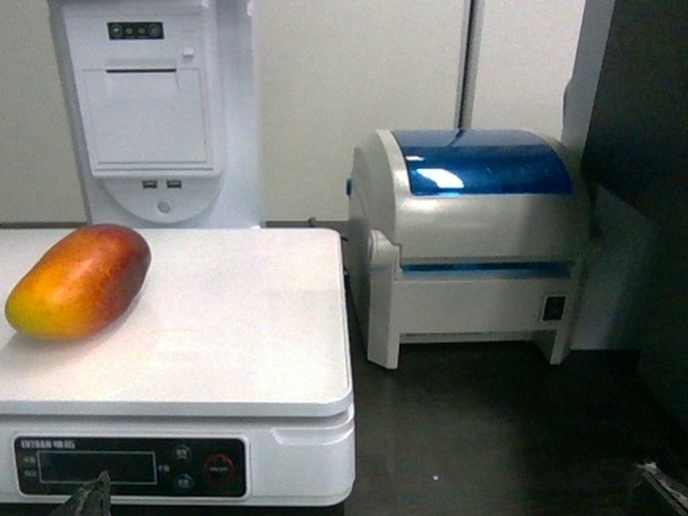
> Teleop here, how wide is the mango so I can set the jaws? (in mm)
The real width of the mango is roughly 58mm.
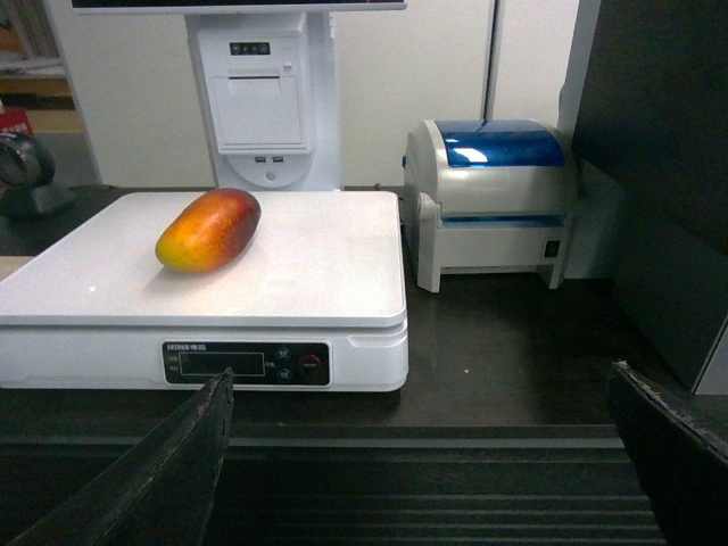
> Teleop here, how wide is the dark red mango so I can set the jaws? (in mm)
The real width of the dark red mango is roughly 59mm.
